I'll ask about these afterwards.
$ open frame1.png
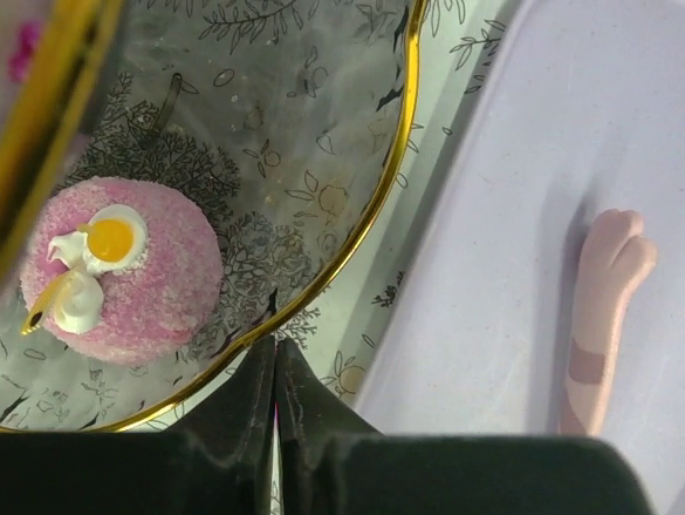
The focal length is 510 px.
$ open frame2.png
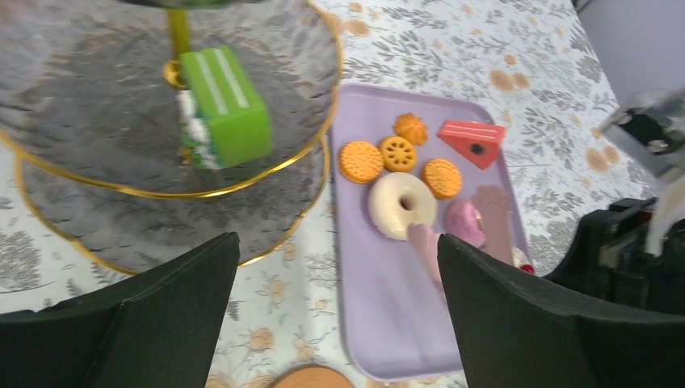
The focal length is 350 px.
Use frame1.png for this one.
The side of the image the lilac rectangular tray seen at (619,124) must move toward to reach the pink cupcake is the left.
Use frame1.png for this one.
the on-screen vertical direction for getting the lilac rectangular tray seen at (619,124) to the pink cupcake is down
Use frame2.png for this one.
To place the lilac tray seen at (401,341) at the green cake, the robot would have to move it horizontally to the left in the image.
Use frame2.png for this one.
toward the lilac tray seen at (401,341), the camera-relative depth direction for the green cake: farther
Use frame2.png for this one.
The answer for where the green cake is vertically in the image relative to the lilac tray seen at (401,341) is up.
